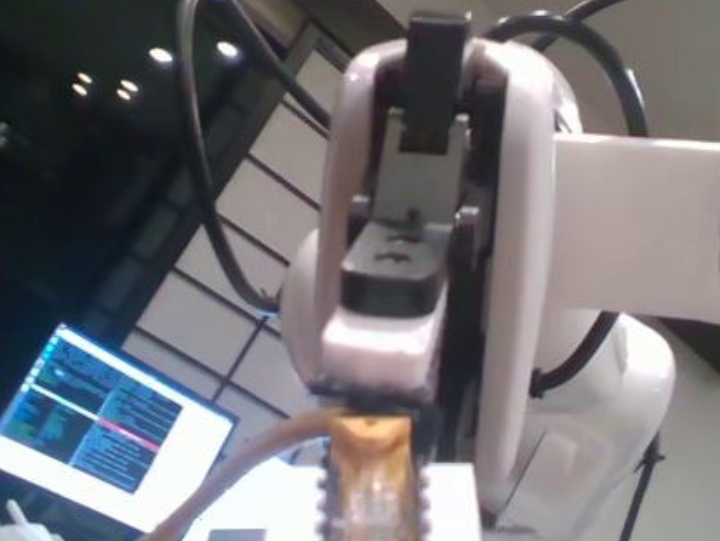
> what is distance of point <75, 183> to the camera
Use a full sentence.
In this image, the depth of point <75, 183> is roughly 303.7 centimetres.
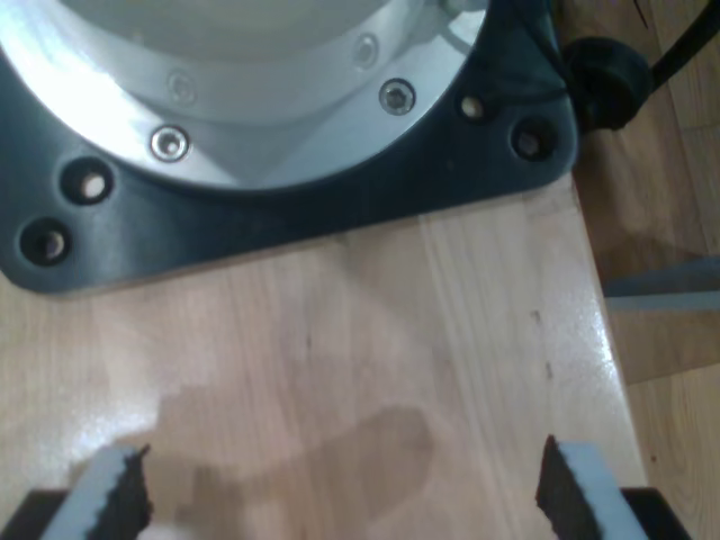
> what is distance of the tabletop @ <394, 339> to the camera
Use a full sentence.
In this image, the depth of the tabletop @ <394, 339> is roughly 17.6 centimetres.
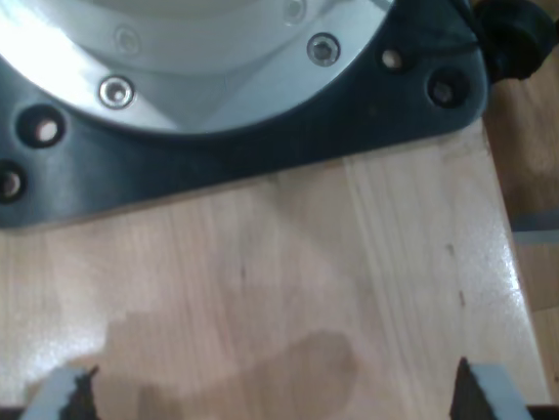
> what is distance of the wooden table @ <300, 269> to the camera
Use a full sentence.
In this image, the depth of the wooden table @ <300, 269> is roughly 17.6 centimetres.
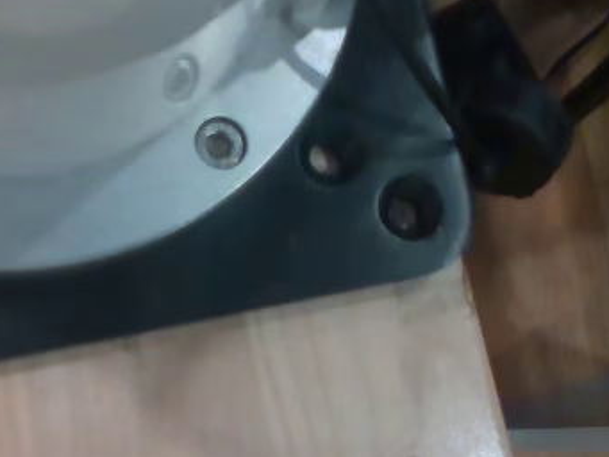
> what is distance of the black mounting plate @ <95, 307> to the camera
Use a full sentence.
In this image, the depth of the black mounting plate @ <95, 307> is roughly 16.5 centimetres.
